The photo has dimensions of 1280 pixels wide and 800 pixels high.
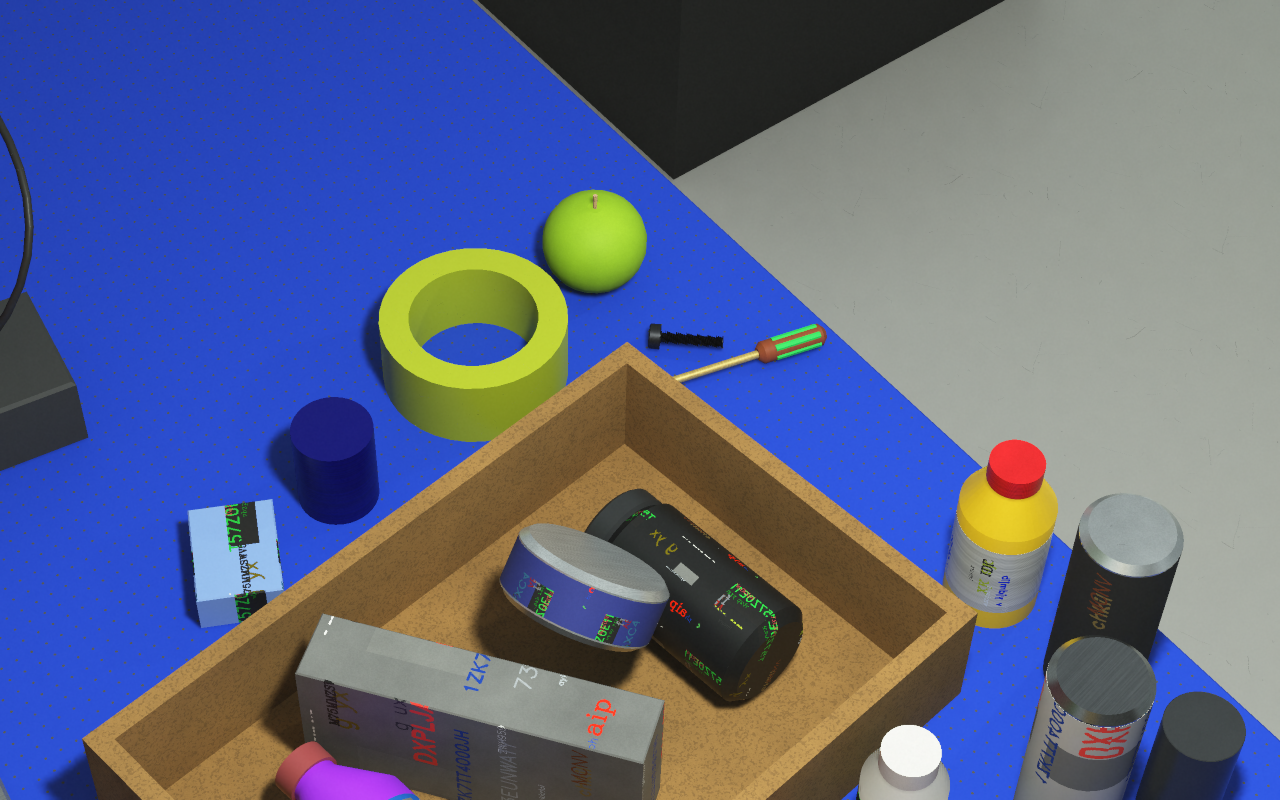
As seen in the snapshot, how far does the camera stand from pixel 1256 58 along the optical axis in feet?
9.495

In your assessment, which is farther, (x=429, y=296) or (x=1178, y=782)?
(x=429, y=296)

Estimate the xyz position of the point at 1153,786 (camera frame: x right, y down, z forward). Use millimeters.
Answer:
(263, 198, 1290)

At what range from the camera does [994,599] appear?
137.3 cm

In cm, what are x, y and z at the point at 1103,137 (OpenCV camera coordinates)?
(51.7, -29.3, 280.4)

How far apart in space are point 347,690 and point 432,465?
229mm

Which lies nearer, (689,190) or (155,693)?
(155,693)

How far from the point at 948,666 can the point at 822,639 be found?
8.6 centimetres

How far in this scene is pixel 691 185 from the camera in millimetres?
2741

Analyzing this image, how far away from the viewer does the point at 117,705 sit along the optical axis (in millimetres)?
1348

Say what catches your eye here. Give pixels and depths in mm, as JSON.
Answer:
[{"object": "screwdriver", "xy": [768, 350], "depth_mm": 1504}]

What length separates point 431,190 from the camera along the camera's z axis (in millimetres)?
1603

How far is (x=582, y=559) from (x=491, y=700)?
8.9 cm

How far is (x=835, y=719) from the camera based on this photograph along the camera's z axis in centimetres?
126.4

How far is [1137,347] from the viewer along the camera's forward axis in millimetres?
2604

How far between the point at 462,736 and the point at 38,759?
0.782ft

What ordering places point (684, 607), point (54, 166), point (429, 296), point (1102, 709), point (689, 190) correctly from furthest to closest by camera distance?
point (689, 190)
point (54, 166)
point (429, 296)
point (684, 607)
point (1102, 709)

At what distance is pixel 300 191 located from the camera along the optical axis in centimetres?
159.9
